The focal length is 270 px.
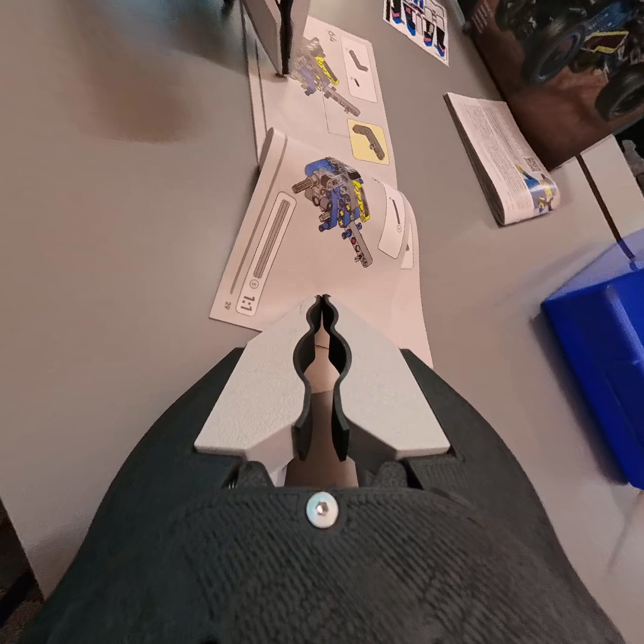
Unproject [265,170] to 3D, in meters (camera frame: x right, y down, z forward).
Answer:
(-0.031, -0.083, 0.148)

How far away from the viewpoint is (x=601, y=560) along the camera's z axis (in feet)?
0.70

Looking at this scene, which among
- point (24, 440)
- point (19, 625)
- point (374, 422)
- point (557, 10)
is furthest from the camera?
point (19, 625)

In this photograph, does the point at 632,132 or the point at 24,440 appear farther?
the point at 632,132

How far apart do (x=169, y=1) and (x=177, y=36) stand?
2.3 cm

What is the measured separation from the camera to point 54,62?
0.413ft

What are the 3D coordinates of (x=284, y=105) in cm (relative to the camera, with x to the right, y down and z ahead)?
(-2.4, -14.0, 17.5)

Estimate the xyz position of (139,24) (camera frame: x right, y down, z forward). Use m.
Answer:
(-0.099, -0.161, 0.147)

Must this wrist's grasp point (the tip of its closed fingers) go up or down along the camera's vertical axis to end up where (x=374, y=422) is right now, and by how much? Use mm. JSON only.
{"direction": "down", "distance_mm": 40}

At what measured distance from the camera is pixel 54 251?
4.40 inches

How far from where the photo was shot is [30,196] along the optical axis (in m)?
0.11

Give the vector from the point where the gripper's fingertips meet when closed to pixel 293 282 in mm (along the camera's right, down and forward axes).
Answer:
(-16, -8, 0)

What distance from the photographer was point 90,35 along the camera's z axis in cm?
13.5

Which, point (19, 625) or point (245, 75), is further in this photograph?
point (19, 625)

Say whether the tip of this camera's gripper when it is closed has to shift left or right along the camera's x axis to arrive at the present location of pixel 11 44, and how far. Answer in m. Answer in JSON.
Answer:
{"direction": "left", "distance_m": 0.138}

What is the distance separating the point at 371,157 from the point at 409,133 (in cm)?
5.6

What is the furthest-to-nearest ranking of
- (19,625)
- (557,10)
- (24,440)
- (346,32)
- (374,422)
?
(19,625), (557,10), (346,32), (24,440), (374,422)

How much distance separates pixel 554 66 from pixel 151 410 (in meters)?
0.44

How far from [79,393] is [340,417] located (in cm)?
10.6

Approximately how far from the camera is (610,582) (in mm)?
212

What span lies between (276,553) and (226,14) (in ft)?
0.89

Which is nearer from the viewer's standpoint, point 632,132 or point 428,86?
point 428,86

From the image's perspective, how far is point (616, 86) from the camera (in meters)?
0.24

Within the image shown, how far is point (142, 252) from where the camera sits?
12.5 cm

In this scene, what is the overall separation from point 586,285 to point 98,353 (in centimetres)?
31.7

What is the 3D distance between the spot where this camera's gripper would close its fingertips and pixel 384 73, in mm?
213

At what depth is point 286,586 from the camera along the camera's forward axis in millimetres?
41
